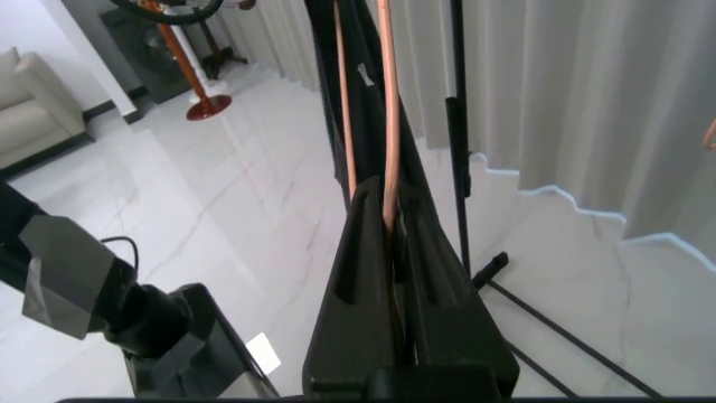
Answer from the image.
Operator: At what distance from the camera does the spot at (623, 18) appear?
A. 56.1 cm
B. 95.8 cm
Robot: B.
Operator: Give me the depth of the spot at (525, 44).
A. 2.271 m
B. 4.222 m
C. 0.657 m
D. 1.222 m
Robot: D.
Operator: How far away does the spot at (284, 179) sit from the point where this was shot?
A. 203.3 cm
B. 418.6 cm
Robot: A.
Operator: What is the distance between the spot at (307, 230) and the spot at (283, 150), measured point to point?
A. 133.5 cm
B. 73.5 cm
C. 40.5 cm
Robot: B.
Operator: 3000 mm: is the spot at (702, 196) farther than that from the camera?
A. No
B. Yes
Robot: A.
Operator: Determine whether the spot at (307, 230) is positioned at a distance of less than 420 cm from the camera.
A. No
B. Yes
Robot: B.
